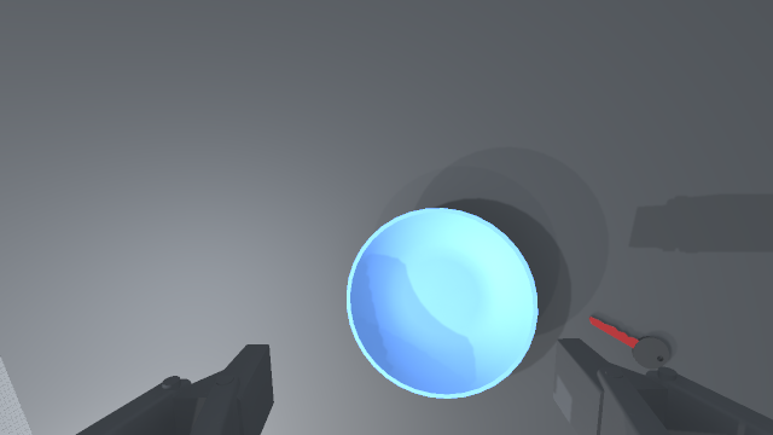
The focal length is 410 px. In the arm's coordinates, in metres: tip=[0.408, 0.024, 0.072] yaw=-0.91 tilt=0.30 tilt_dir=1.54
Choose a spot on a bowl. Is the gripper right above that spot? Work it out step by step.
Bowl: at (442, 303)
Spot straight below the gripper: (450, 285)
Error right in the image ≈ -0.007 m
Error up in the image ≈ -0.014 m
Image right, in the arm's axes = (cos(yaw), sin(yaw)) = (cos(-0.91), sin(-0.91)) = (0.614, -0.790)
Image up, in the arm's axes = (-sin(yaw), cos(yaw)) = (0.790, 0.614)
Move = error right × image right + error up × image up = -0.007 × (0.614, -0.790) + (-0.014) × (0.790, 0.614) = (-0.015, -0.003) m
Goal = tip + move = (0.408, 0.024) + (-0.015, -0.003) = (0.393, 0.021) m
Length of the move = √((-0.015)² + (-0.003)²) = 0.015 m
Lined up (within 0.02 m)? 0.015 < 0.02, so yes
